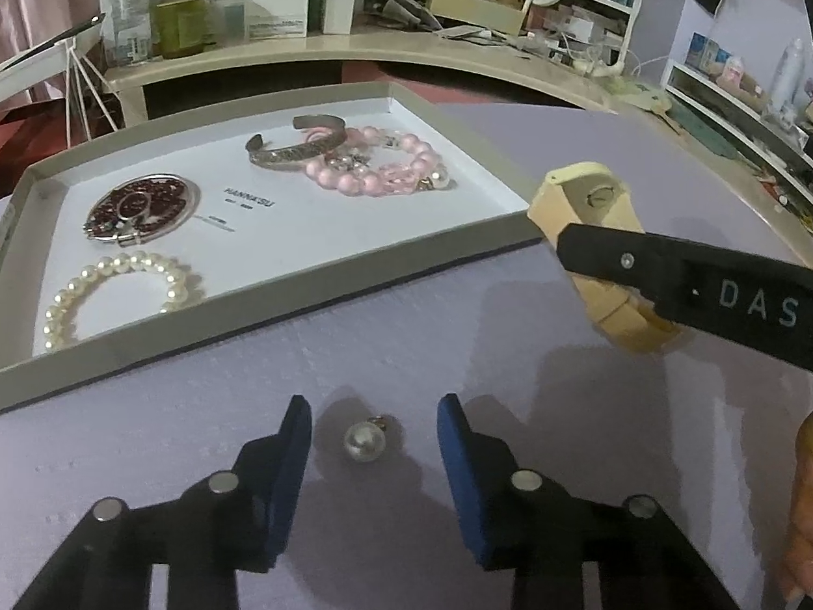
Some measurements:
I'm about to grab the small silver pearl pendant located at (x=364, y=441). How wide is it, in centimeters? Leave out the unit.
1.4
Say which is nearer to the lens: the small silver pearl pendant located at (x=364, y=441) or the tray.
small silver pearl pendant
